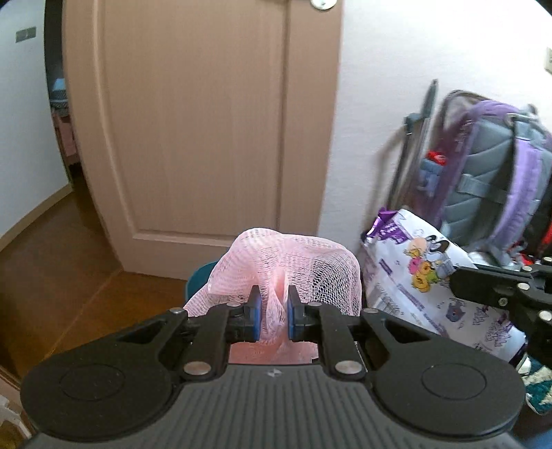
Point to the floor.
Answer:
(51, 259)

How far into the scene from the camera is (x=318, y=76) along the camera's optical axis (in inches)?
19.79

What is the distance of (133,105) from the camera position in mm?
551

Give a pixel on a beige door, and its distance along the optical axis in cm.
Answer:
(206,121), 58.5 cm

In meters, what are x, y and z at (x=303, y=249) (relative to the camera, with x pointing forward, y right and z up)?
(0.147, 0.017, -0.011)

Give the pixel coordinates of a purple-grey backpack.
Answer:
(493, 165)

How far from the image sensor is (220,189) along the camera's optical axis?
70.5 centimetres

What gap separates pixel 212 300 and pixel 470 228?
0.63 meters

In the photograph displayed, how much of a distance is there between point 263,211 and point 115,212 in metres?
0.51

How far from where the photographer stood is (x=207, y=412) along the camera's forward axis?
44 millimetres

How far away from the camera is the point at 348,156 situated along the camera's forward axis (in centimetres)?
70.4

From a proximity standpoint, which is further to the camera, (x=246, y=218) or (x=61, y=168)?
(x=61, y=168)

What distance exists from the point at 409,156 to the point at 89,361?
71.7 centimetres

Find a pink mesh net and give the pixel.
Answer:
[304, 269]

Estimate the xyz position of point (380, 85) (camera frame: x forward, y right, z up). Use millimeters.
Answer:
(552, 277, 375)

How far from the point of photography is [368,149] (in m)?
0.67

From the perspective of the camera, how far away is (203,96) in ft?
1.79

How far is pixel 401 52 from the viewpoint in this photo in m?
0.48

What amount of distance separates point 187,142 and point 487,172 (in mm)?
731

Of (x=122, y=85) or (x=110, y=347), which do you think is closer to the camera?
(x=110, y=347)

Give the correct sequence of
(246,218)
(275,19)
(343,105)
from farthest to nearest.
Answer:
(246,218)
(343,105)
(275,19)
